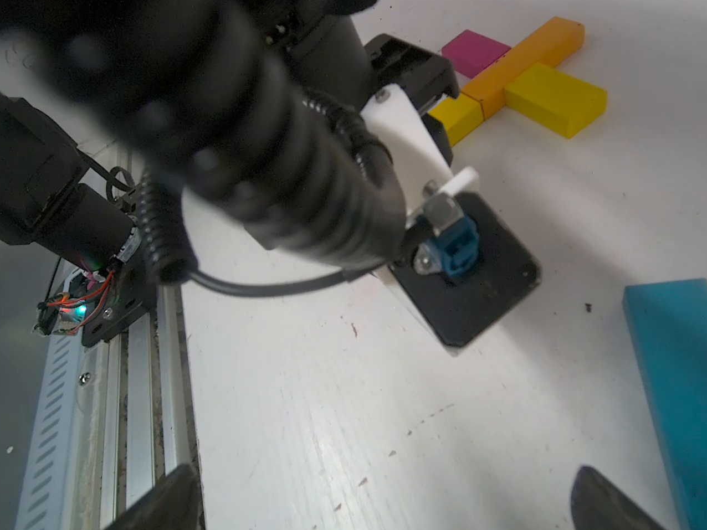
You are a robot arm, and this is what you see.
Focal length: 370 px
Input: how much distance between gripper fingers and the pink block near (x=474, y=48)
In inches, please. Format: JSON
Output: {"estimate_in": 12.5}
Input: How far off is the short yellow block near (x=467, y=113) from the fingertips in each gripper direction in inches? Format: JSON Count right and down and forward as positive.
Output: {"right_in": 2.5, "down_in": -2.5, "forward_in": 8.9}
